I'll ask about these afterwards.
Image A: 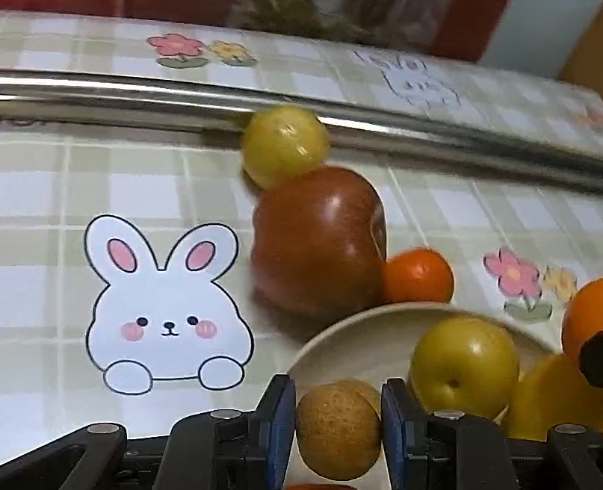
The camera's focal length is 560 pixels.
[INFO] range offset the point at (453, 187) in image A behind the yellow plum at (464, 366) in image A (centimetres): 15.9
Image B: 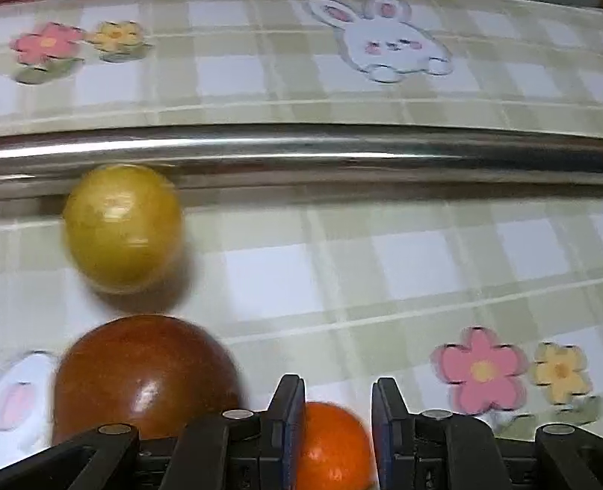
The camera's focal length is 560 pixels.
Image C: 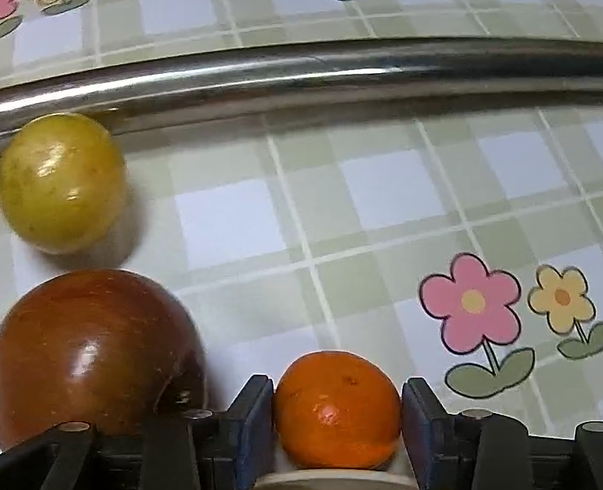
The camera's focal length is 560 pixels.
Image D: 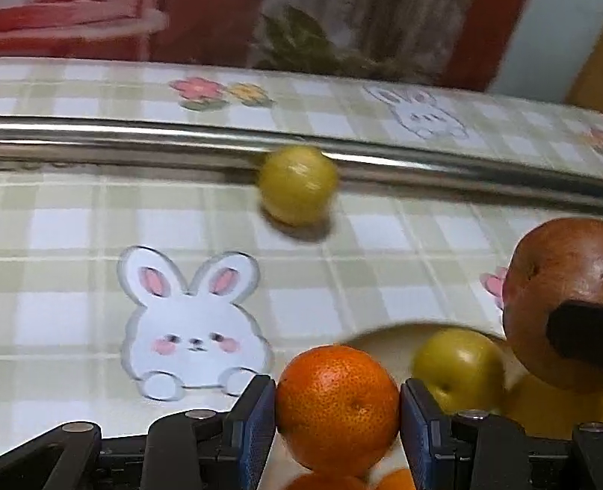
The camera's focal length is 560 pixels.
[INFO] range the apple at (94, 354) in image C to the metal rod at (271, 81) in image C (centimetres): 12.9
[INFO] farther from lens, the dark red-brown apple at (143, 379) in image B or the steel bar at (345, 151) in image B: steel bar
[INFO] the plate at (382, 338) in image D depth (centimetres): 26.4
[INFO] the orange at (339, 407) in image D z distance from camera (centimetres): 14.2
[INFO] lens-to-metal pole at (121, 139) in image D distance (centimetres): 32.9
